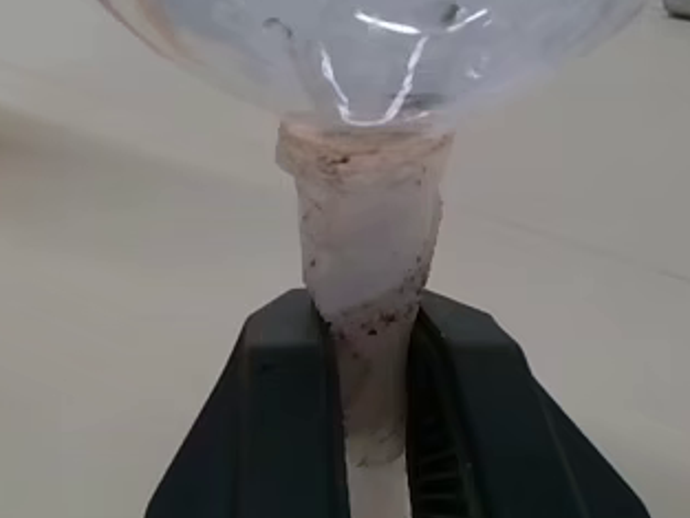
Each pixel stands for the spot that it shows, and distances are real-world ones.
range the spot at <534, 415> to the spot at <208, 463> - 1 inch
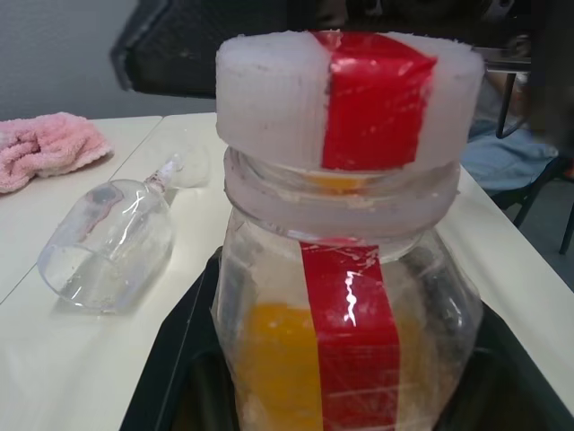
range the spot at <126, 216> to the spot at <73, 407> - 5 inches
